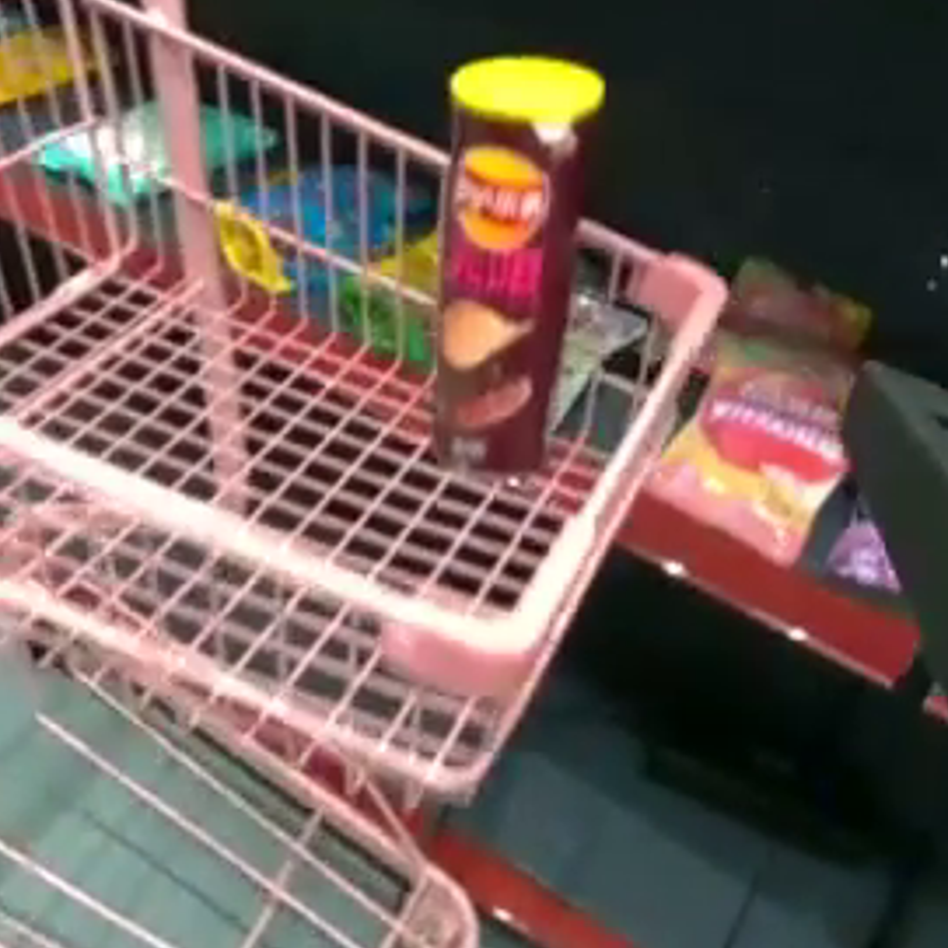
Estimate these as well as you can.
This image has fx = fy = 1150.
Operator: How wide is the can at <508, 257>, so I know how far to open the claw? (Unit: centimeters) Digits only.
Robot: 6
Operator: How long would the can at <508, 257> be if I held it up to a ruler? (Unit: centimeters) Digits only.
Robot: 21
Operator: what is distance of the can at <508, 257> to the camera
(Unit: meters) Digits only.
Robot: 0.54
